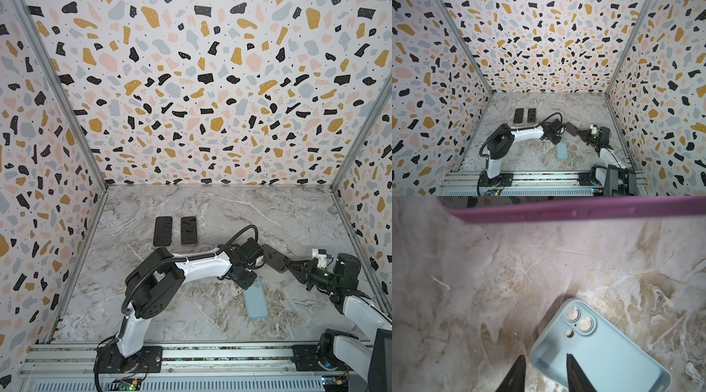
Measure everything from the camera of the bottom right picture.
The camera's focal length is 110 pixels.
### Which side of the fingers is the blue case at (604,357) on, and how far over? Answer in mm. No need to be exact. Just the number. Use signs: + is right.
+63

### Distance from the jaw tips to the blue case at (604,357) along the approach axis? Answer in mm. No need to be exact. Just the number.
18

